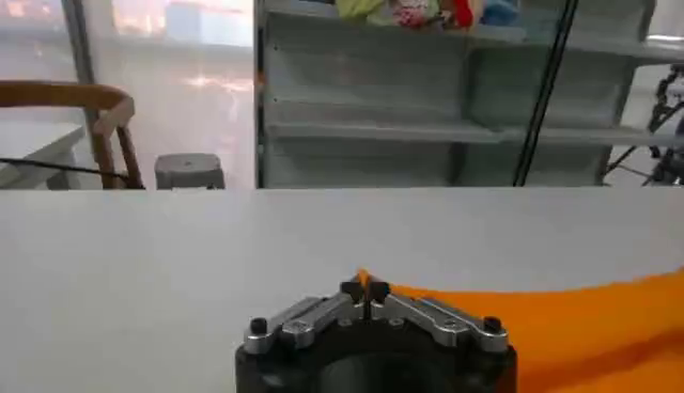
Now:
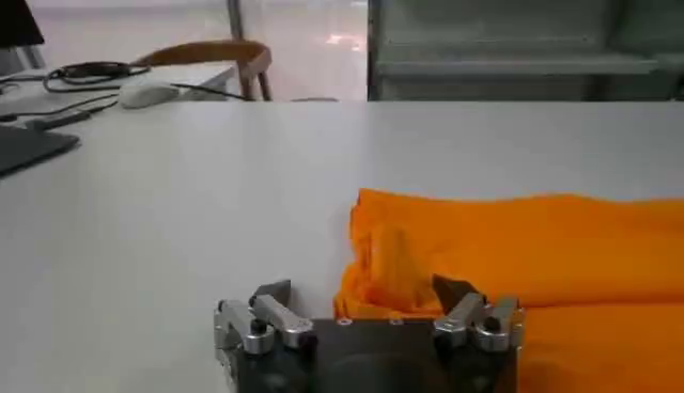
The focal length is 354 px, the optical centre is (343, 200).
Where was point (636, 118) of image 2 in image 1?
[546, 207]
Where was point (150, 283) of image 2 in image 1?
out of view
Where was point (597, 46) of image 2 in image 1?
[457, 116]
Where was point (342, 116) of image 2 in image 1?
[256, 215]
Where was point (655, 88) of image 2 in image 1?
[504, 154]
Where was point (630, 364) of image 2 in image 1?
out of view
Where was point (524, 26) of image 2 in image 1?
[398, 93]
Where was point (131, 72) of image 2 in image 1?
out of view
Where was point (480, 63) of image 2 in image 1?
[368, 127]
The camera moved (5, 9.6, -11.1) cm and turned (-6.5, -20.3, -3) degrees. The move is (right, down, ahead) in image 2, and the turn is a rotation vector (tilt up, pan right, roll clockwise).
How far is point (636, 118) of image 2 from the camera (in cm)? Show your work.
Match in image 1: (546, 207)
Lens distortion: small
Without the rotation = (546, 207) rotated by (6.5, 20.3, 3) degrees = (768, 180)
Shift in x = 768 − 636 = 132 px
Pixels from centre = 768 − 343 = 425 px
Depth = (focal length × move right − pixels from centre × move ahead) / shift = (354 × 5 − 425 × (-11.1)) / 132 = (1770 − (-4717.5)) / 132 = 6487.5 / 132 = 49.1 cm
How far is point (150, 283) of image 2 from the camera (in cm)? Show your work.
Match in image 1: out of view, so can't triangulate
Estimated depth ≈ 24.2 cm
